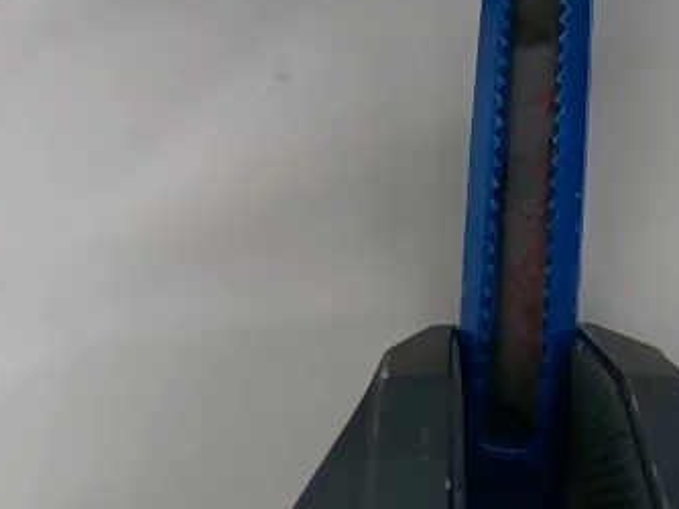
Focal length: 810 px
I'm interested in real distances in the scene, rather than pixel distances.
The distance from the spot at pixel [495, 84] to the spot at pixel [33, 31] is 4 inches.
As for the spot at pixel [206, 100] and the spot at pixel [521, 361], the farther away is the spot at pixel [206, 100].
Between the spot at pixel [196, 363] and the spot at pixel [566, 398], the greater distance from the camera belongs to the spot at pixel [196, 363].
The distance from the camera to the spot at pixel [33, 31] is 7 inches.
